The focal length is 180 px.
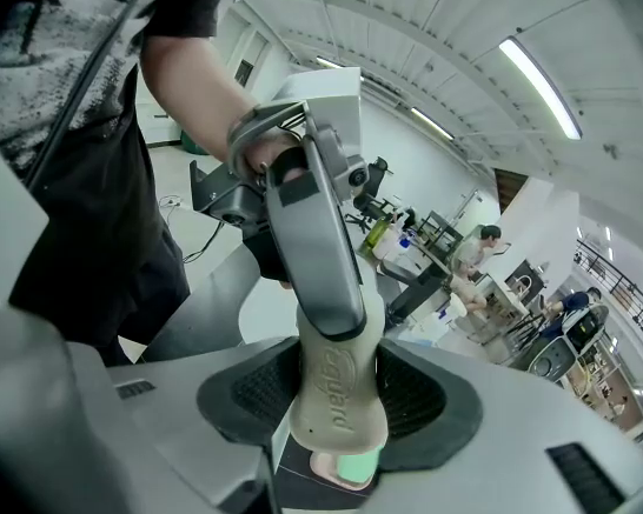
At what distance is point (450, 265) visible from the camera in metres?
1.856

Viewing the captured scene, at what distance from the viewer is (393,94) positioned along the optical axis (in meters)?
3.146

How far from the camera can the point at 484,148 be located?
2678 mm

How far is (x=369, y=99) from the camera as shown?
3712 mm

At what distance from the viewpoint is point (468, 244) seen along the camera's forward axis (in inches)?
68.39

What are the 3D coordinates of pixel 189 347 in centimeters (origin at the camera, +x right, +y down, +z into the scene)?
(-18.8, 12.7, 21.0)

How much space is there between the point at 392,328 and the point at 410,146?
18.650 feet

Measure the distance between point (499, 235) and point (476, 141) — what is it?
292.7 centimetres

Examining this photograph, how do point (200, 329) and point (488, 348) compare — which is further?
point (488, 348)

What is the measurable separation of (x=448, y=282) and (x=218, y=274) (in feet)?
7.442

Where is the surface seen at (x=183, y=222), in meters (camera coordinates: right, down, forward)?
(-1.214, -0.286, 1.359)

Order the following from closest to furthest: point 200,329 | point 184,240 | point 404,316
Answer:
point 200,329 < point 404,316 < point 184,240

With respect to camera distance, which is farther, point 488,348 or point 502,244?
point 502,244

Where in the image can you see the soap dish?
(345, 471)

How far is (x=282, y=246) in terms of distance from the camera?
0.087m

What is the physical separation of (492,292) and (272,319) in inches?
130.87

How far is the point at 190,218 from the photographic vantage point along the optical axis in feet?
4.715

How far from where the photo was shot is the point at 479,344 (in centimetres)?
184.4
